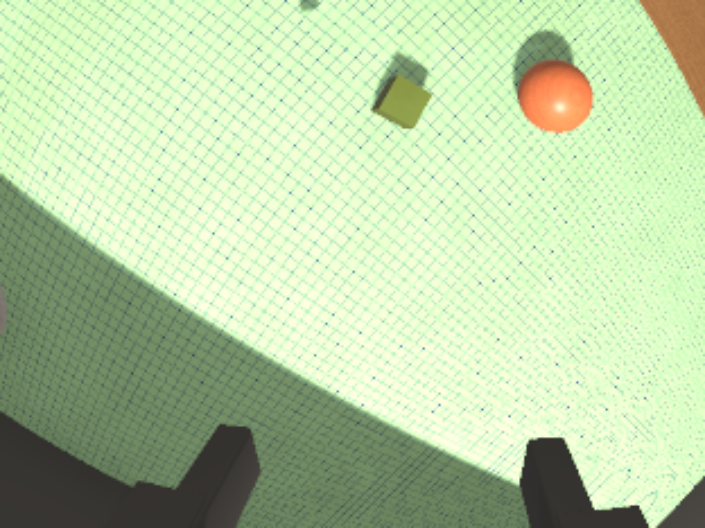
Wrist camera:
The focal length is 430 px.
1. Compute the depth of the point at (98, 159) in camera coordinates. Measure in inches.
About 12.2 inches.
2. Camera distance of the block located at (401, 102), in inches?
About 12.2 inches.
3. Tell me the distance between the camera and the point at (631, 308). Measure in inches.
About 17.8 inches.
